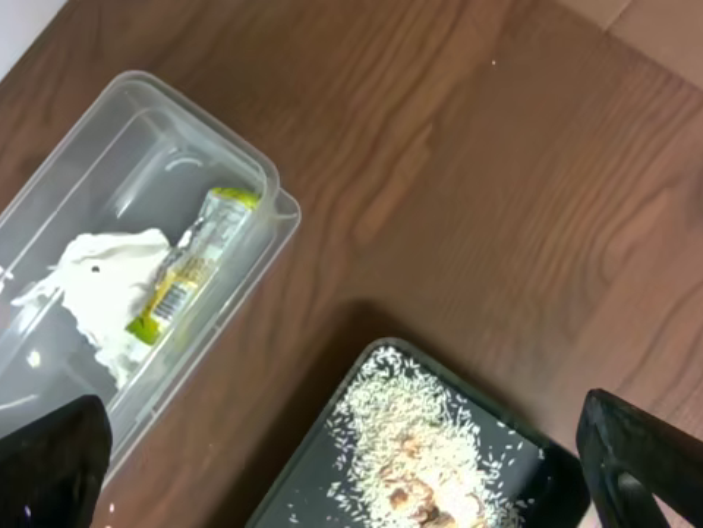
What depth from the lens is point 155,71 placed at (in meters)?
0.412

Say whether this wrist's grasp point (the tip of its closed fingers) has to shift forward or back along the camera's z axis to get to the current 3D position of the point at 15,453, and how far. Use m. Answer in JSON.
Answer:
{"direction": "back", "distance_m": 0.027}

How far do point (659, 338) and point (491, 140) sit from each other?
209 millimetres

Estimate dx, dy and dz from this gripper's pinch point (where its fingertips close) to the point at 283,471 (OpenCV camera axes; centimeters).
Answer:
(-4.9, 12.7, 27.3)

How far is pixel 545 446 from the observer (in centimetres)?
37.1

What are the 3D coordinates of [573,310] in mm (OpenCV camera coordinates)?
(179, 37, 389)

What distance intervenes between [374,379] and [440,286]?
0.091m

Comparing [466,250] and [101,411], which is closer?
[101,411]

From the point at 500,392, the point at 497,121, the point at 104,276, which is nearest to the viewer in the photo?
the point at 104,276

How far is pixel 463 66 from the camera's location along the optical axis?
0.414 meters

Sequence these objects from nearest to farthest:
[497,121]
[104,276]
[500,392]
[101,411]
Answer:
[101,411] → [104,276] → [500,392] → [497,121]

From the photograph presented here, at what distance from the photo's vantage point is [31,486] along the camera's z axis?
71mm

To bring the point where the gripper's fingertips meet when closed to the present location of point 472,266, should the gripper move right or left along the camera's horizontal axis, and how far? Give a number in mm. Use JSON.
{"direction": "right", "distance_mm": 102}

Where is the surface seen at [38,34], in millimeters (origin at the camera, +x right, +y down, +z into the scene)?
(-283, -207, 414)

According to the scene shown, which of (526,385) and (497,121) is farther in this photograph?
(497,121)

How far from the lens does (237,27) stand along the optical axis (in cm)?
41.8

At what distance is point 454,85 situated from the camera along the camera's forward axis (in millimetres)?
412

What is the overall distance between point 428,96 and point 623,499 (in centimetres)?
37.6

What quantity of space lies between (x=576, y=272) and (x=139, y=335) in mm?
344

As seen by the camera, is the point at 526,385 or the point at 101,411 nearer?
the point at 101,411

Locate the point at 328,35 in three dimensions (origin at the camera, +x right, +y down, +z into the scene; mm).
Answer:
(-20, -201, 417)

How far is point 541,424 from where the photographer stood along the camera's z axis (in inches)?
14.88

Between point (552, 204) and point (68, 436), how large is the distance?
15.51 inches

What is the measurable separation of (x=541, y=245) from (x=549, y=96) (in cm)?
13.1

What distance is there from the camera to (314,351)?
383 millimetres

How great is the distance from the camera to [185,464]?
370 mm

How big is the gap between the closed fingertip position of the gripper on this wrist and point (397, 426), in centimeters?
29.4
